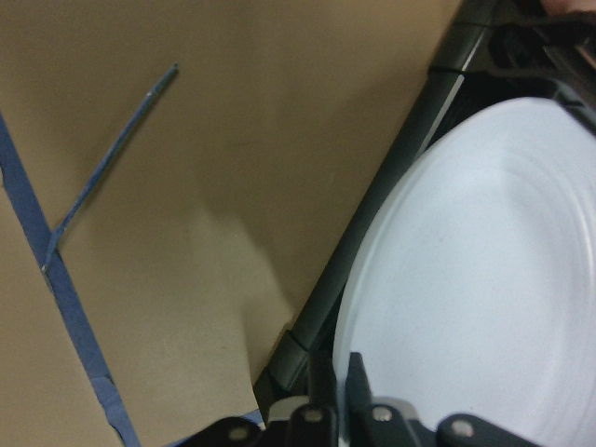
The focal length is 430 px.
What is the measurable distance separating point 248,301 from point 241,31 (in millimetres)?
128

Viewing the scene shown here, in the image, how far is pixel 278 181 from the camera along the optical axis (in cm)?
20.9

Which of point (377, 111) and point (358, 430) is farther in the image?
point (377, 111)

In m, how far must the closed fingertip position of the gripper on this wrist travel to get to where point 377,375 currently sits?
0.027

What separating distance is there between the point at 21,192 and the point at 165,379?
110mm

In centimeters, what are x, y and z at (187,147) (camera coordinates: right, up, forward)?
(-5.1, 3.3, 19.1)

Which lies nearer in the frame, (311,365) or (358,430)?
(358,430)

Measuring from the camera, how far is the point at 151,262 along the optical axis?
0.651 ft

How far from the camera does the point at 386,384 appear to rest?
0.596ft

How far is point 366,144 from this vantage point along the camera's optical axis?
21.9 cm

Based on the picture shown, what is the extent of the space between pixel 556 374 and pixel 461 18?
19.1cm

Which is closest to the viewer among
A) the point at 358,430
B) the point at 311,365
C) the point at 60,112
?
the point at 358,430

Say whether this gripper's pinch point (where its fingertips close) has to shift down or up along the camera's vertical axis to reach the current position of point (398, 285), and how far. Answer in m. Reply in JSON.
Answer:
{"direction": "up", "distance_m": 0.033}

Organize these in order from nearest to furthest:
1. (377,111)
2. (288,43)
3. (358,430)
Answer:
1. (358,430)
2. (288,43)
3. (377,111)

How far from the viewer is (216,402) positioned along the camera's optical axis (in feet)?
0.754

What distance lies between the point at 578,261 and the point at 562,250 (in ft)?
0.048

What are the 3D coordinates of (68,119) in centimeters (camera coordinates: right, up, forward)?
(-9.4, 4.1, 17.3)

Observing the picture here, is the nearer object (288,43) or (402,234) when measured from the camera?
(402,234)

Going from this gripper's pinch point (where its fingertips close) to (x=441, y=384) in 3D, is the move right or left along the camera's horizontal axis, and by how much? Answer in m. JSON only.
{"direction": "right", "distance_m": 0.053}

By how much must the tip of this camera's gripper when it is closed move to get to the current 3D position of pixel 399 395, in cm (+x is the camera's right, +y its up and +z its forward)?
(3.0, -1.6, 2.5)

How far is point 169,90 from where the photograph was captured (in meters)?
0.182

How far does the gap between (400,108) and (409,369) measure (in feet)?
0.416

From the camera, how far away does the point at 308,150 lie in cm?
21.0

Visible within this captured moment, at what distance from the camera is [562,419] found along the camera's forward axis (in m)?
0.220

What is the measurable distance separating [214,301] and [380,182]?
0.338 ft

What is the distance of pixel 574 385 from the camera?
0.733 ft

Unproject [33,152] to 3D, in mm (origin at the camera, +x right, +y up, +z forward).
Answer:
(-107, 28, 172)
